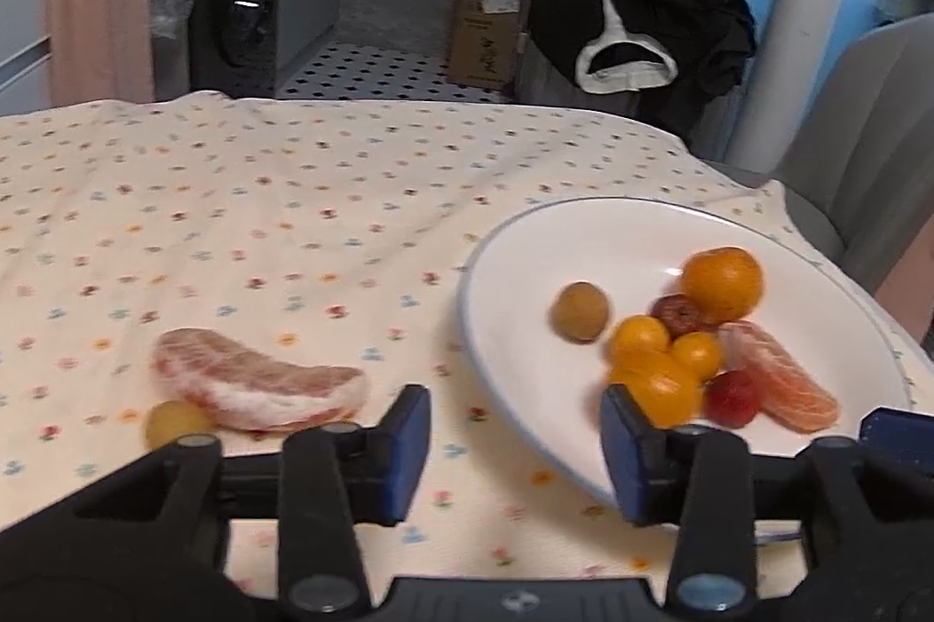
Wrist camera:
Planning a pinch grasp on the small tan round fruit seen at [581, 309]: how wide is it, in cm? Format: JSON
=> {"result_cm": 2.5}
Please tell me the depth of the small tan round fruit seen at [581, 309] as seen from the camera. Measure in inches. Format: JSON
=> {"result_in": 11.5}
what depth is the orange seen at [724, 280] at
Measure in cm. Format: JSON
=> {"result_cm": 30.5}
